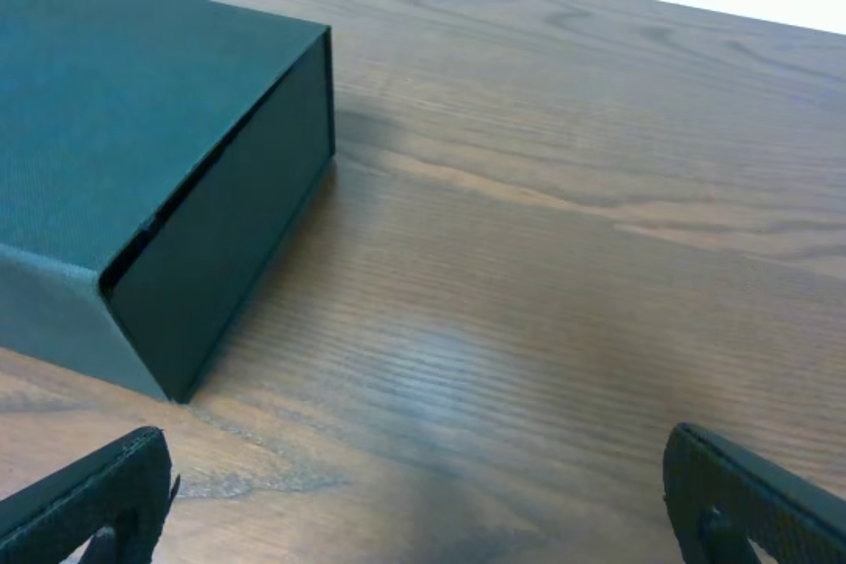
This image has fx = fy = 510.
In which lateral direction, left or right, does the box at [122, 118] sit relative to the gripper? left
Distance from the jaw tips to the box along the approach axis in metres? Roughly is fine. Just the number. 0.13
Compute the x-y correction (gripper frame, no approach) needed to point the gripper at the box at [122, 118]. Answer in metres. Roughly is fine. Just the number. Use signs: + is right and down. -0.11, -0.05
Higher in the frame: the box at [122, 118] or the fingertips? the box at [122, 118]
